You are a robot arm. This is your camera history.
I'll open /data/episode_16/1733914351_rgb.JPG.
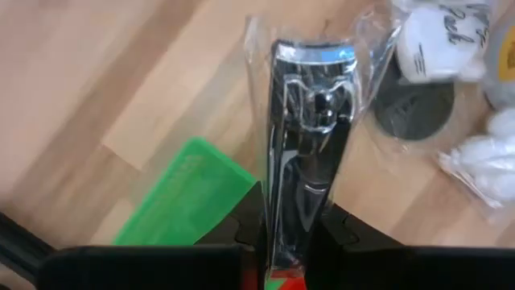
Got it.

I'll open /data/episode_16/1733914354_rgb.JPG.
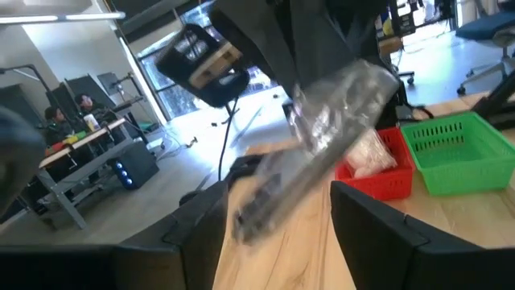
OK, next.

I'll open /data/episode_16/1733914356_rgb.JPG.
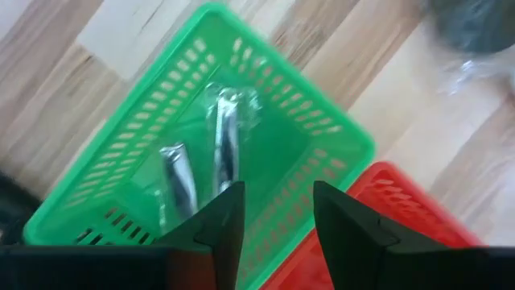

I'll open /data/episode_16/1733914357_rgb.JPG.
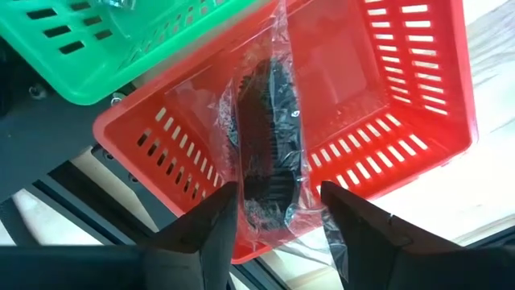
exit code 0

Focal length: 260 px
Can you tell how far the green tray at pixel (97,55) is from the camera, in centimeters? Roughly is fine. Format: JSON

{"estimate_cm": 12}

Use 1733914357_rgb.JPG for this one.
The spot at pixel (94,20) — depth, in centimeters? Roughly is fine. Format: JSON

{"estimate_cm": 13}

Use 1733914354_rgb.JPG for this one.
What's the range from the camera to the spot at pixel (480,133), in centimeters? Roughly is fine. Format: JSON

{"estimate_cm": 41}

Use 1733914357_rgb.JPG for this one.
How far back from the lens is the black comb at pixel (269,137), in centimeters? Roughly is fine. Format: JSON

{"estimate_cm": 9}

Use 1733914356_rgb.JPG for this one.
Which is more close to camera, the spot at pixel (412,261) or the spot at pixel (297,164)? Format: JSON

{"estimate": "spot at pixel (412,261)"}

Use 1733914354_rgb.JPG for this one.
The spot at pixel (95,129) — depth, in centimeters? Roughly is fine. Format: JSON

{"estimate_cm": 337}

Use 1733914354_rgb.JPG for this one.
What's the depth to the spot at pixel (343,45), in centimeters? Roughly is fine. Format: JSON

{"estimate_cm": 10}

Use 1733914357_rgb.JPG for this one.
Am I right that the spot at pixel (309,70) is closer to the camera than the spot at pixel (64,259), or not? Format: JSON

{"estimate": false}

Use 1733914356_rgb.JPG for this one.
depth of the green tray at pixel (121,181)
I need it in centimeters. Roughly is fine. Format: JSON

{"estimate_cm": 17}

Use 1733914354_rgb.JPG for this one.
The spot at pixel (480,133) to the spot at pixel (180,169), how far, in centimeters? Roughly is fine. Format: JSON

{"estimate_cm": 349}

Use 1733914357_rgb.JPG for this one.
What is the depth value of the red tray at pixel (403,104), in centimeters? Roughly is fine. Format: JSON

{"estimate_cm": 16}

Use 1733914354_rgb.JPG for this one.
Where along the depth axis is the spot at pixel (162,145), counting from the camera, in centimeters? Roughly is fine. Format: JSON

{"estimate_cm": 462}

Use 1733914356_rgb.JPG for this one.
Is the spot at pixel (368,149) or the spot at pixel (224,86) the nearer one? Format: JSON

{"estimate": "spot at pixel (368,149)"}

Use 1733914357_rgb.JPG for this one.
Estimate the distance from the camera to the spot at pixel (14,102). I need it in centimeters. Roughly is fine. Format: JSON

{"estimate_cm": 12}

